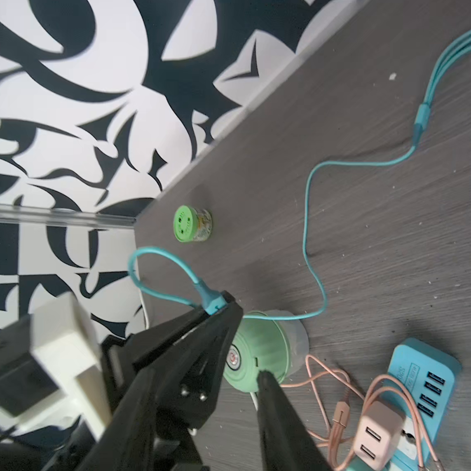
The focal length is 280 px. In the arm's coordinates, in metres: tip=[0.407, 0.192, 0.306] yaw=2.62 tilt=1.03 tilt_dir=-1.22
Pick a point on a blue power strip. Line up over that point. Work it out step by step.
Blue power strip: at (425, 369)
Where the gripper would land: (451, 305)
Error right in the picture: about -0.017 m
Error up in the picture: about -0.053 m
Picture right, in the arm's axes = (cos(yaw), sin(yaw)) = (cos(2.62), sin(2.62)) = (-0.867, 0.498)
Picture up, in the arm's axes = (-sin(yaw), cos(yaw)) = (-0.498, -0.867)
Move = error right * picture right + error up * picture up = -0.017 * (-0.867, 0.498) + (-0.053) * (-0.498, -0.867) = (0.041, 0.037) m
New position = tip + move = (0.407, 0.192) + (0.041, 0.037) = (0.448, 0.229) m
Distance to move = sqrt(0.041^2 + 0.037^2) = 0.055 m
Lined up to begin with (within 0.02 m)? 0.055 >= 0.02, so no
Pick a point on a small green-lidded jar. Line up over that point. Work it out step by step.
Small green-lidded jar: at (191, 219)
Where the gripper would land: (451, 305)
Error right in the picture: about -0.359 m
Error up in the picture: about 0.112 m
Picture right, in the arm's axes = (cos(yaw), sin(yaw)) = (cos(2.62), sin(2.62)) = (-0.867, 0.498)
Picture up, in the arm's axes = (-sin(yaw), cos(yaw)) = (-0.498, -0.867)
Move = error right * picture right + error up * picture up = -0.359 * (-0.867, 0.498) + 0.112 * (-0.498, -0.867) = (0.255, -0.276) m
New position = tip + move = (0.407, 0.192) + (0.255, -0.276) = (0.662, -0.084) m
Distance to move = sqrt(0.255^2 + (-0.276)^2) = 0.376 m
Lined up to begin with (within 0.02 m)? 0.376 >= 0.02, so no
